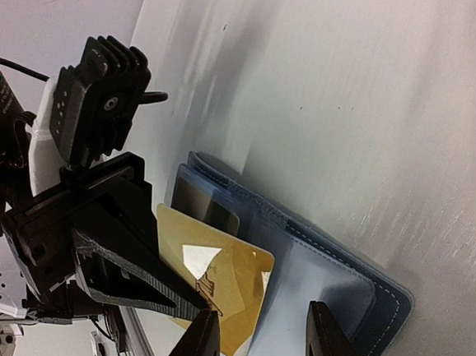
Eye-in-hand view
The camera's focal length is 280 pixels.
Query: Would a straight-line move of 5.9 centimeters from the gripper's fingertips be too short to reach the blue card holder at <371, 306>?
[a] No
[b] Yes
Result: [a] No
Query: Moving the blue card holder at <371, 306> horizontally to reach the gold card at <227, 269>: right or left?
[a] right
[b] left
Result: [b] left
